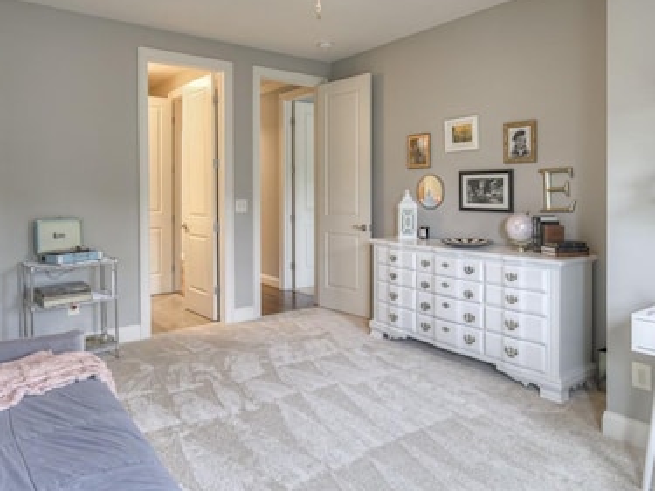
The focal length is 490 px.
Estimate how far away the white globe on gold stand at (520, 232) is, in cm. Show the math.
Opposite edges: (520, 212), (520, 251)
Actual size ~ 27.3 cm
Apparent size = 251 - 212 = 39 px
Depth = focal length * actual size / apparent size = 490 * 27.3 / 39 = 343.0 cm
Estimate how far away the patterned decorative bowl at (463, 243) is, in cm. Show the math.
Opposite edges: (442, 242), (491, 242)
Actual size ~ 36.2 cm
Apparent size = 491 - 442 = 49 px
Depth = focal length * actual size / apparent size = 490 * 36.2 / 49 = 362.0 cm
